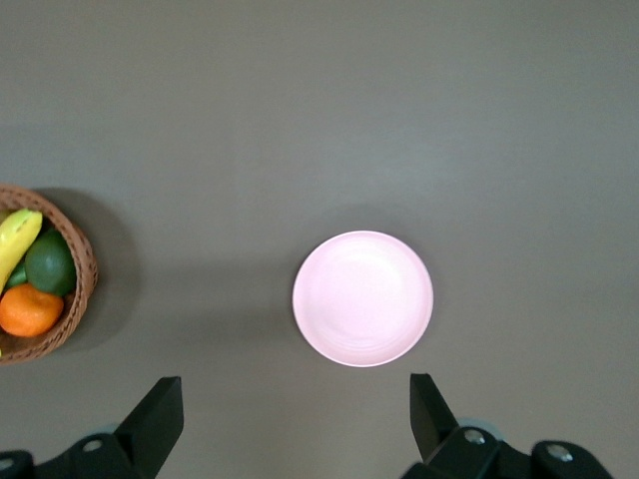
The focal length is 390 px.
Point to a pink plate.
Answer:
[361, 299]
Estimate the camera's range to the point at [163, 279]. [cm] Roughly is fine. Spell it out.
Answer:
Fifty-seven centimetres
